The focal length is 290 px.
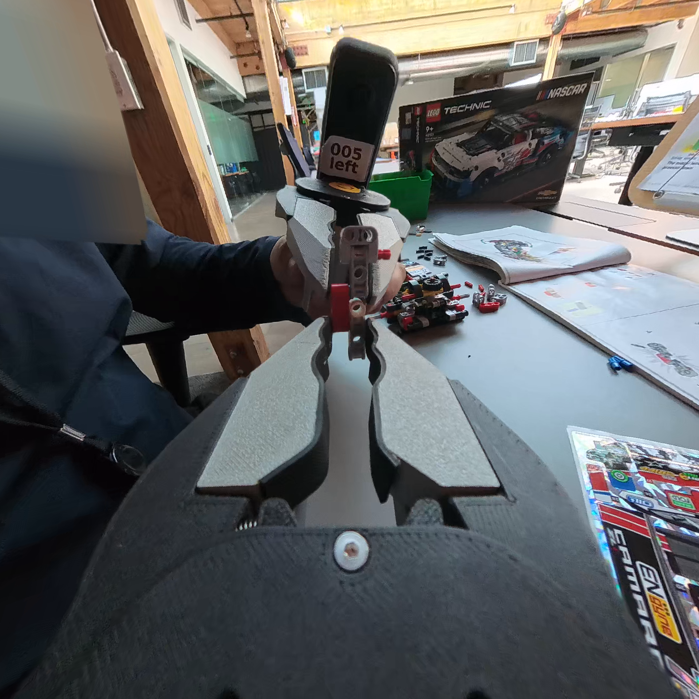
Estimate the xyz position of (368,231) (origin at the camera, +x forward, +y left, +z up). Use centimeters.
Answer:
(12.4, -0.8, 5.0)

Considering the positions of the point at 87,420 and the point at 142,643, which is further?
the point at 87,420

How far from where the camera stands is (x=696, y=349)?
262mm

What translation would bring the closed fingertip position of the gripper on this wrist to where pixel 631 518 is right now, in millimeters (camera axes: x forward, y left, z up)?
(9, -156, -107)

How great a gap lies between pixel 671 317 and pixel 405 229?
318 mm

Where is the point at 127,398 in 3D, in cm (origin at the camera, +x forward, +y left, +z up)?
(26.0, 19.7, -4.4)

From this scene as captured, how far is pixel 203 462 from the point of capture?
0.07 meters

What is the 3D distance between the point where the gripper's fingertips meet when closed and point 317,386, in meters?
0.07

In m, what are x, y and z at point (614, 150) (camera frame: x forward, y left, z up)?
(4.752, -4.298, 3.230)

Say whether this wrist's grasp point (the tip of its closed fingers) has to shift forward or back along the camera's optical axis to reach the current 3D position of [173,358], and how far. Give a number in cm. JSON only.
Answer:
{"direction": "forward", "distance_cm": 33.7}

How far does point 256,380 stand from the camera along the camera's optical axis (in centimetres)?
9.4

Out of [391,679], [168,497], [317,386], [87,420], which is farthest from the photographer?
[87,420]

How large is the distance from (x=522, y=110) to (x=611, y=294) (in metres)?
0.66

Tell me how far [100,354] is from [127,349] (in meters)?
1.31

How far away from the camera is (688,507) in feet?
0.54

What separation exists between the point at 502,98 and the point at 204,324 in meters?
0.90

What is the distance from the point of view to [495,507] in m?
0.06

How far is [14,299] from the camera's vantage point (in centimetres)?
19.4

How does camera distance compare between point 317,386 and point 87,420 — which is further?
point 87,420

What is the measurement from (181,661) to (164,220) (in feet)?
4.19

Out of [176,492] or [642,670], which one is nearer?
[642,670]

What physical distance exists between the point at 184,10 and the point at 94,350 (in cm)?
673.7

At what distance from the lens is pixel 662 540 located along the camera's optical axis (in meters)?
0.15

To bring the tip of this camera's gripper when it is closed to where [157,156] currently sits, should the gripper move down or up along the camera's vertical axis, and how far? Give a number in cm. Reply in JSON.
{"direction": "up", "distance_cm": 59.5}

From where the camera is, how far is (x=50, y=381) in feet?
0.66

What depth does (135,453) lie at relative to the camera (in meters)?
0.23

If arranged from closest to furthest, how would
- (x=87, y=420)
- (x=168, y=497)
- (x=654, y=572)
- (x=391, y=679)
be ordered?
(x=391, y=679)
(x=168, y=497)
(x=654, y=572)
(x=87, y=420)
